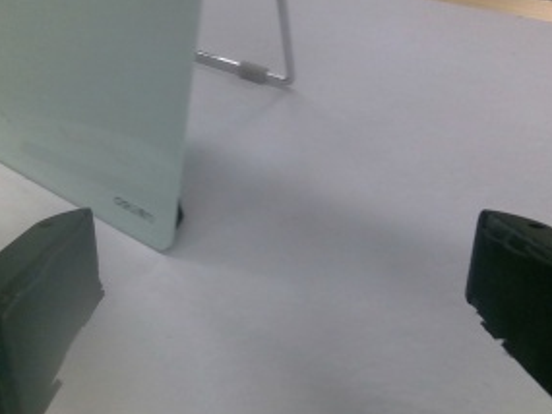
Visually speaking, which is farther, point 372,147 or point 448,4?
point 448,4

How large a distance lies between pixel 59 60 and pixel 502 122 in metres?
0.233

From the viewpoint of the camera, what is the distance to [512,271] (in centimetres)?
8.2

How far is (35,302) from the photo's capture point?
0.212 ft

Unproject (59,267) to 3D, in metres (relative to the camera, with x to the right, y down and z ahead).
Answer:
(-0.039, 0.011, 0.072)

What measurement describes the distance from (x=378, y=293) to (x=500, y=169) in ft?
0.344

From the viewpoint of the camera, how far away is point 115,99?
0.158m

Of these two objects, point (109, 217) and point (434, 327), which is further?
point (109, 217)

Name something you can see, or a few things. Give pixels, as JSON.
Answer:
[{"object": "wire stand", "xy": [260, 70]}]

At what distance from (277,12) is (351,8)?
0.061 metres

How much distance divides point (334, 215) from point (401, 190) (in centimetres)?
3.8

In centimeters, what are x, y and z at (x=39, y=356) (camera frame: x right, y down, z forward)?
(-3.9, 2.5, 6.6)

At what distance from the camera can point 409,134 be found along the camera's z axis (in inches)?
9.37

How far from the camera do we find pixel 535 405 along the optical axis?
14.4 cm

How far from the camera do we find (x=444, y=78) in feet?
0.913

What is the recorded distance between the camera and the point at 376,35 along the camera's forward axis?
31.5 centimetres

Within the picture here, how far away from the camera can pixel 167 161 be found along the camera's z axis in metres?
0.157

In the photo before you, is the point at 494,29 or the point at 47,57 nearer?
the point at 47,57
